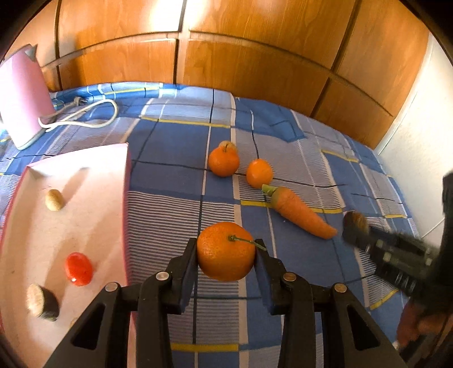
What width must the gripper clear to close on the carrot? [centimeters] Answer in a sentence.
The true width of the carrot is 2.9 cm.
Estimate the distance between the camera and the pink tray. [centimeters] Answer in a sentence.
As far as I can tell, the pink tray is 16.3 cm from the camera.
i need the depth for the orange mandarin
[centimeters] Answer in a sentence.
As far as I can tell, the orange mandarin is 9.6 cm from the camera.
